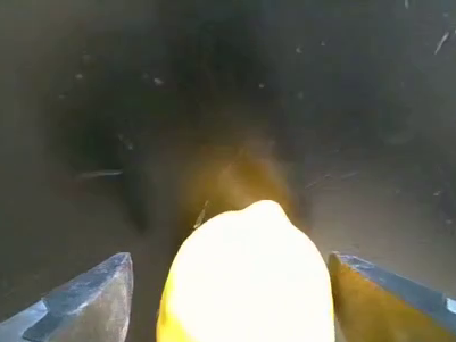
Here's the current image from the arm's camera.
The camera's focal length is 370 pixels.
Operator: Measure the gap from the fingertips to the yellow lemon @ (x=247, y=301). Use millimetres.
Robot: 15 millimetres in a straight line.
